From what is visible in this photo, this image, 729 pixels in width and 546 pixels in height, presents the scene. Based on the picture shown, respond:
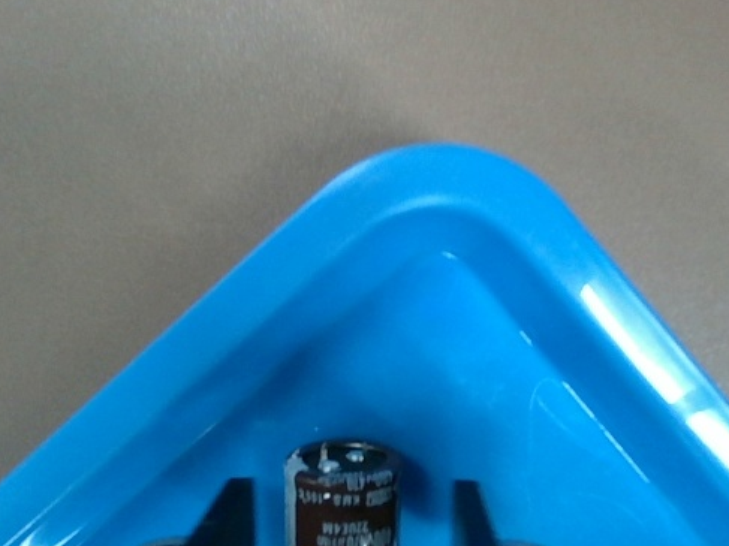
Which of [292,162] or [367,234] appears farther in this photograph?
[292,162]

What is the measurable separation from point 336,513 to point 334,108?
0.102 metres

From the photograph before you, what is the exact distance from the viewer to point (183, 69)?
0.159m

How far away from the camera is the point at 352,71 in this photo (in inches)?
6.11

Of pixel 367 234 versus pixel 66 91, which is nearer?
pixel 367 234

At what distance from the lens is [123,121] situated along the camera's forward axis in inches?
6.34

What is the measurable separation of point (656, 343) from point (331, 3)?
11.6 cm

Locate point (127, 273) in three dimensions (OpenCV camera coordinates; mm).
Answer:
(-65, 0, 163)

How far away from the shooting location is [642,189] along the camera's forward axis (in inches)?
5.92

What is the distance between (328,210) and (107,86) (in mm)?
80

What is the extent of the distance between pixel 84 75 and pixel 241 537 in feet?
0.423

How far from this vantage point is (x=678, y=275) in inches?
5.94

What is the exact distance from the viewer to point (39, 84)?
16.2cm

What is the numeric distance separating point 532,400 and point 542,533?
38 mm

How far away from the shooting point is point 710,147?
14.8 cm

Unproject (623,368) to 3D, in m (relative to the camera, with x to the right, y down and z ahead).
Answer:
(0.058, 0.021, 0.126)

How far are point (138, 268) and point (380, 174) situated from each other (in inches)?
3.12

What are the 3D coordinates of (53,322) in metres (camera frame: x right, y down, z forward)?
(-0.088, 0.014, 0.166)

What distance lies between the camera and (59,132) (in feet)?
0.534

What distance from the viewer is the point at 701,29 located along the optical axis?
0.483 feet

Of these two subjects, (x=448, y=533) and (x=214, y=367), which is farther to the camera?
(x=448, y=533)
